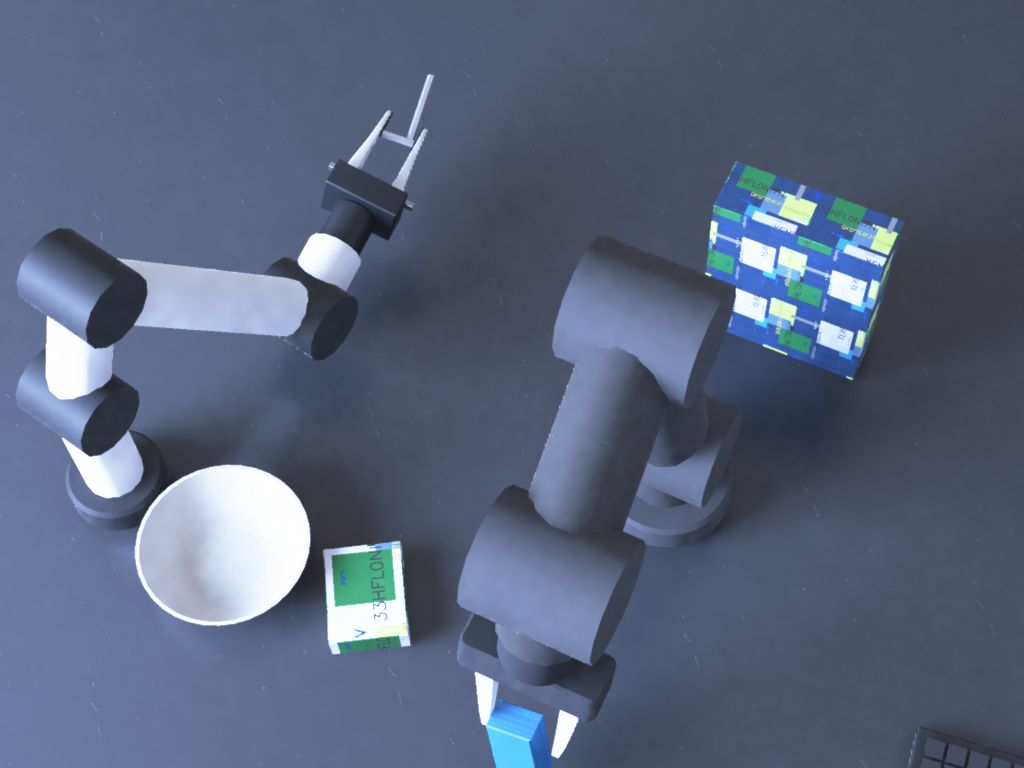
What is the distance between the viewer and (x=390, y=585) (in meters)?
1.631

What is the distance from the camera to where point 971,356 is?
176.1 cm

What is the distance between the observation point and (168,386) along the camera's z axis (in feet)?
5.816

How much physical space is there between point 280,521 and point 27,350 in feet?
1.108

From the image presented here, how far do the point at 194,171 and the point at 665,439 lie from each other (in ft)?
2.250

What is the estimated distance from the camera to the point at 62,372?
151.0 cm

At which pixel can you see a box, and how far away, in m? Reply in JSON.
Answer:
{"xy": [366, 597], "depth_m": 1.626}

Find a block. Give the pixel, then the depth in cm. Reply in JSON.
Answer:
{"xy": [518, 737], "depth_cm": 146.2}

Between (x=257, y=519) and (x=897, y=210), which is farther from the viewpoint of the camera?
(x=897, y=210)

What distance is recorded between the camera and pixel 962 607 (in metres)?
1.633

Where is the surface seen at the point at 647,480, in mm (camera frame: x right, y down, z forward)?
(120, 86, 1590)

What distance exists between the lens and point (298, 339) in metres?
1.696

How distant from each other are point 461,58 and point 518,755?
82.2 cm

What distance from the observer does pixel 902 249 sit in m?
1.825

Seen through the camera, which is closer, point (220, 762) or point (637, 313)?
point (637, 313)

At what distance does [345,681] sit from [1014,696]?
23.53 inches

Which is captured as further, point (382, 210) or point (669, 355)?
point (382, 210)

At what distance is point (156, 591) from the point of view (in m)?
1.625

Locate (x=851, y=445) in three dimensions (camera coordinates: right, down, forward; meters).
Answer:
(0.326, 0.059, 1.717)
